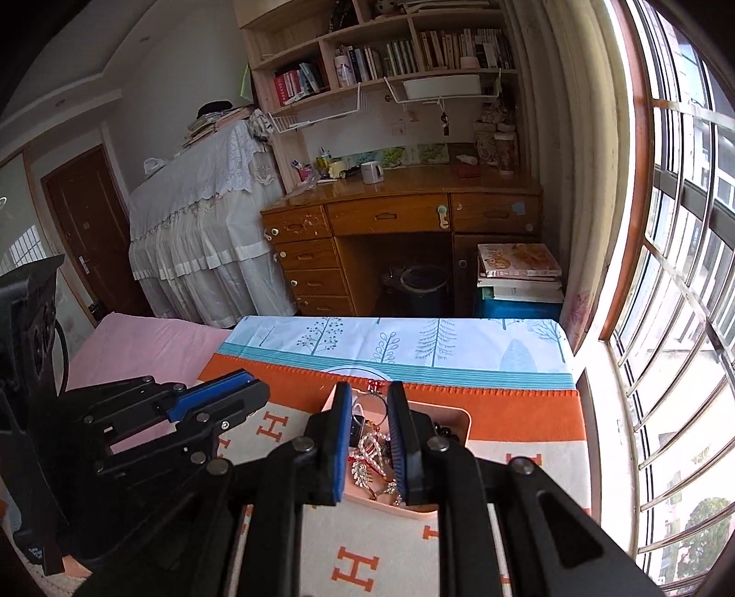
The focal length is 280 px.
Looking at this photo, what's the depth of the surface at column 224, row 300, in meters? 1.555
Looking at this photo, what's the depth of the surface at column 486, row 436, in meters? 0.303
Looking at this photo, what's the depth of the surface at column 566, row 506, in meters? 0.046
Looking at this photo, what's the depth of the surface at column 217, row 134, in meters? 1.107
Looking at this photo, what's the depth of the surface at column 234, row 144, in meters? 1.087
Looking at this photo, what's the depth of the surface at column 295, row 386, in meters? 0.433
